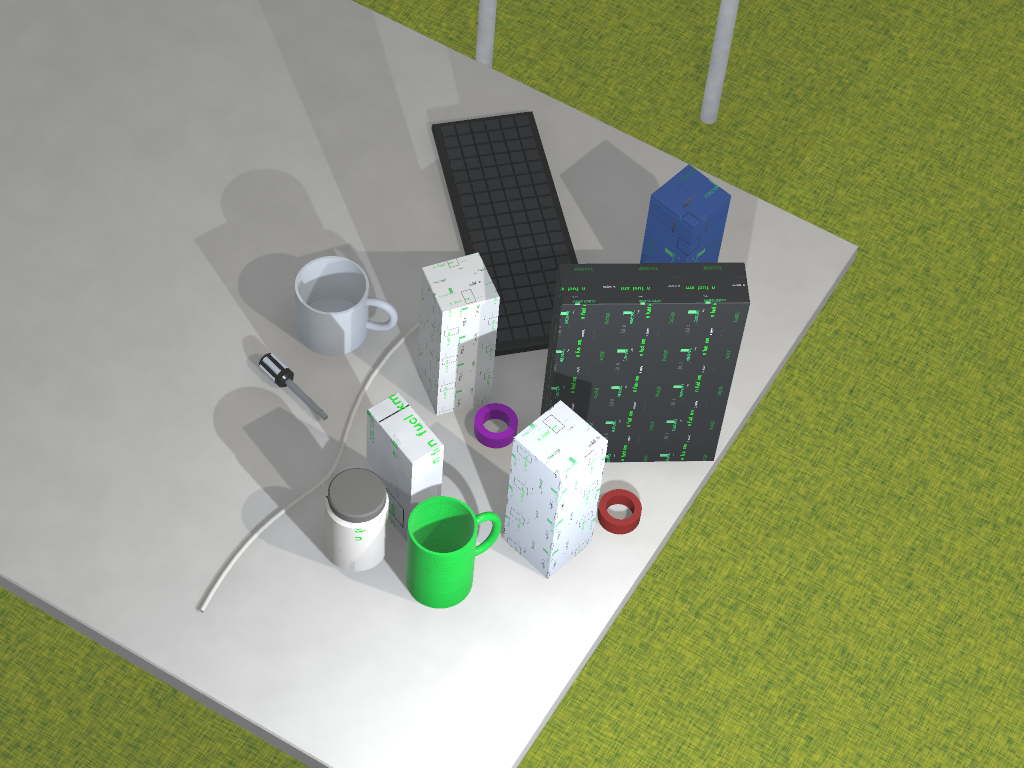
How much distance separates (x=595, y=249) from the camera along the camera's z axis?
294.3cm

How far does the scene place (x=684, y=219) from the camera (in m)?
2.721

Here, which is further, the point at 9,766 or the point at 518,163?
the point at 9,766

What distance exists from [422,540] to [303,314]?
32.1 centimetres

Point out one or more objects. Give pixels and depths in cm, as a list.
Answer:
- screwdriver (286, 379): 278.4 cm

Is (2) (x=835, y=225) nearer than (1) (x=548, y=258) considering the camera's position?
No

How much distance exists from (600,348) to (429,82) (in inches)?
25.41

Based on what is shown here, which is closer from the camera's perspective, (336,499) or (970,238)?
(336,499)

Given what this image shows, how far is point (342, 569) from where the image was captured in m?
2.664

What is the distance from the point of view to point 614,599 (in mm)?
2662

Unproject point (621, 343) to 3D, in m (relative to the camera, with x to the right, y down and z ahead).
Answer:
(0.117, -0.043, 2.573)

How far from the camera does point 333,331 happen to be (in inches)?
109.82

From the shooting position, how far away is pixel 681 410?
268.5cm

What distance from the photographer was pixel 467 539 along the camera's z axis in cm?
263.0

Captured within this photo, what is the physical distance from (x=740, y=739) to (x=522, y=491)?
89.3 centimetres

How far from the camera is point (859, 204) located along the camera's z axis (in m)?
3.904

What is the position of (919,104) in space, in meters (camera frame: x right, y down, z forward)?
(0.684, -0.469, 4.037)

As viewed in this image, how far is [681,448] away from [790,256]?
1.123ft
